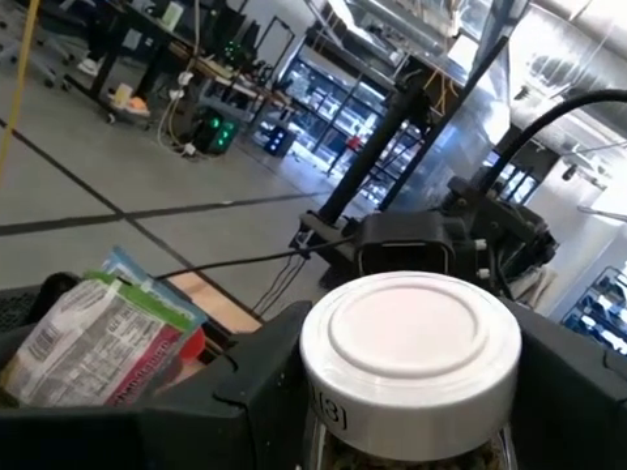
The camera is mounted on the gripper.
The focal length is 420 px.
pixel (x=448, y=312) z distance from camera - 8.5 cm
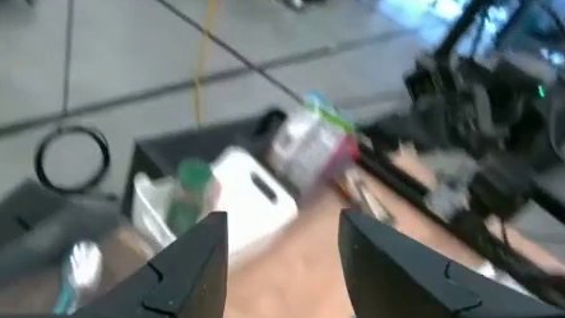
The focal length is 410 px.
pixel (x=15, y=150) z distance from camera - 158.3 cm
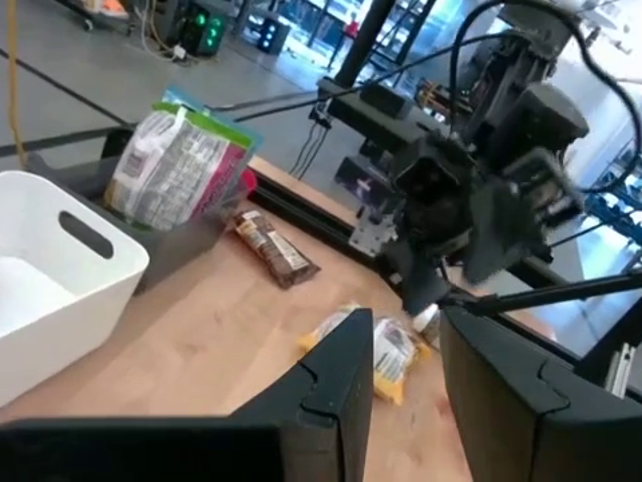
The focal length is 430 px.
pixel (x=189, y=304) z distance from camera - 44.2 cm
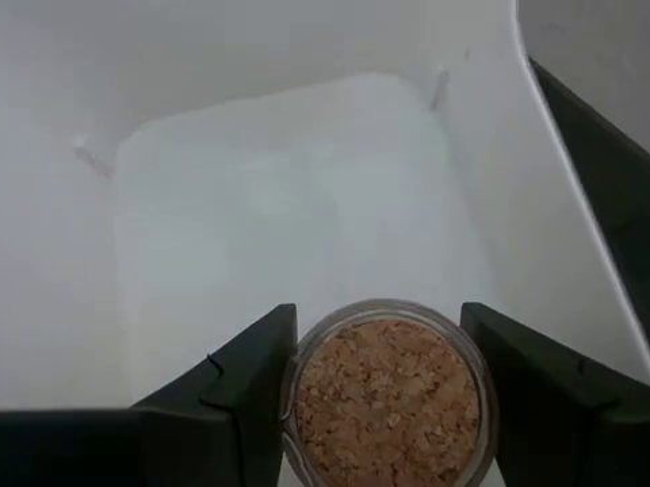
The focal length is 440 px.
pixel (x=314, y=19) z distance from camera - 13.9 cm
